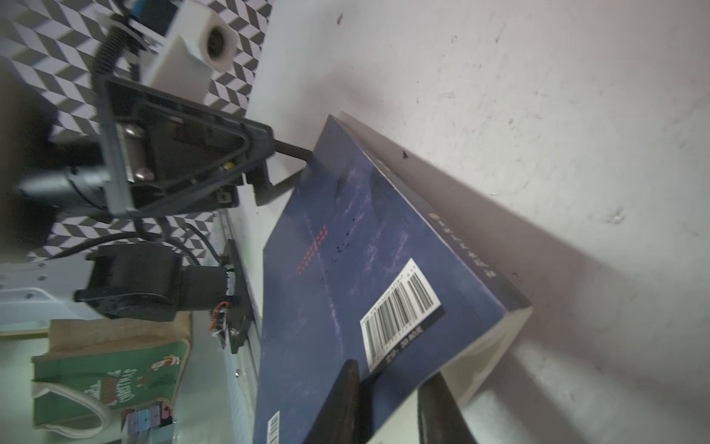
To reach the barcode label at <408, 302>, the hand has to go right.
